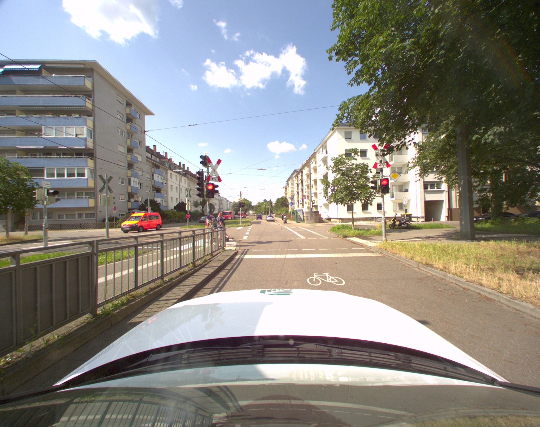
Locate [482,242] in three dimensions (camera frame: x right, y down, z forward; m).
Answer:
(7.36, 1.06, 7.12)

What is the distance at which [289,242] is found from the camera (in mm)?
10435

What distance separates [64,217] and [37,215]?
393 cm

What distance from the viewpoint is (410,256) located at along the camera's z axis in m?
6.08

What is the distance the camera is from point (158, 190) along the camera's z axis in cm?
4867

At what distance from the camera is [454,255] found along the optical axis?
5723 millimetres

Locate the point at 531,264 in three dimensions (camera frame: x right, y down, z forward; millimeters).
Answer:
(5933, 1190, 4647)

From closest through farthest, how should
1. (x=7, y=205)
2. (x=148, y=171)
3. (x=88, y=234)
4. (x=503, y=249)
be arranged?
(x=503, y=249) < (x=7, y=205) < (x=88, y=234) < (x=148, y=171)

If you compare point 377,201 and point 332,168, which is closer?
point 332,168

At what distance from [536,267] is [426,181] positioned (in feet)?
96.6

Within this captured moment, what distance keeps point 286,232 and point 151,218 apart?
1680cm

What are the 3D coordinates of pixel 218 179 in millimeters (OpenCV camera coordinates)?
(-2908, -1702, 10528)

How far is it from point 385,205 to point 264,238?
26.0 m

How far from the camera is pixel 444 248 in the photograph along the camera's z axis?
22.1ft

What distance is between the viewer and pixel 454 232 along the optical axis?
37.2 feet

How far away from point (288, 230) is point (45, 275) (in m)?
16.0

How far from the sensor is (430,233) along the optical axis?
11.7m

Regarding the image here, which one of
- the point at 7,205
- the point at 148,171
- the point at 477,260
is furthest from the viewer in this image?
the point at 148,171

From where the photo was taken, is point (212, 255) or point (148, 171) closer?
point (212, 255)

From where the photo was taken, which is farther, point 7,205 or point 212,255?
point 7,205

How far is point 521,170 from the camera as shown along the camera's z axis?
11.2 m

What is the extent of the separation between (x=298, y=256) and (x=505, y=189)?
1117 centimetres

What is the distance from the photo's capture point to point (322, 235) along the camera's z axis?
13.9m
